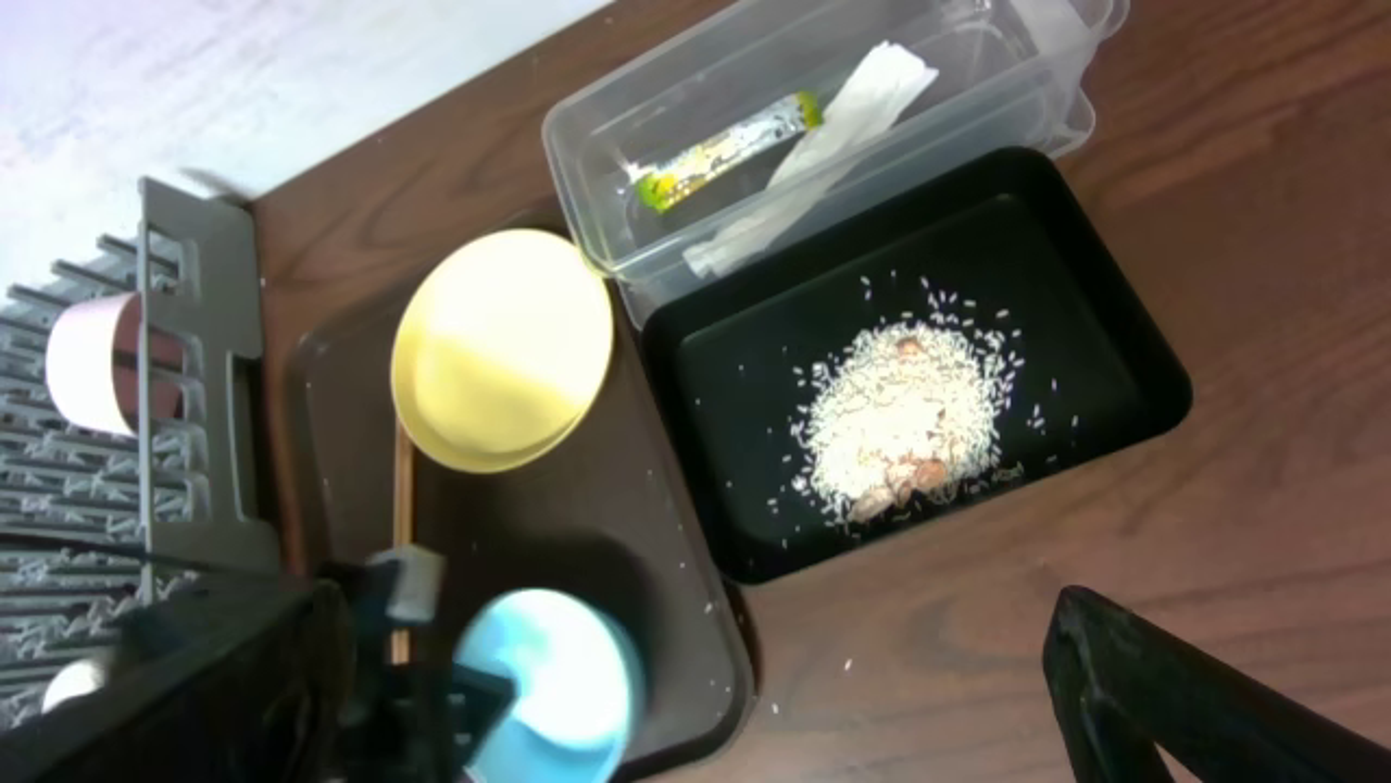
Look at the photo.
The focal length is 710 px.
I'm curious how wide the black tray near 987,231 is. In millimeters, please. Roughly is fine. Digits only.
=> 190
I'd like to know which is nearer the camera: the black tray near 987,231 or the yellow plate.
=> black tray
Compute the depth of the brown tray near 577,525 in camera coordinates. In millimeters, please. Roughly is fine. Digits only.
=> 482
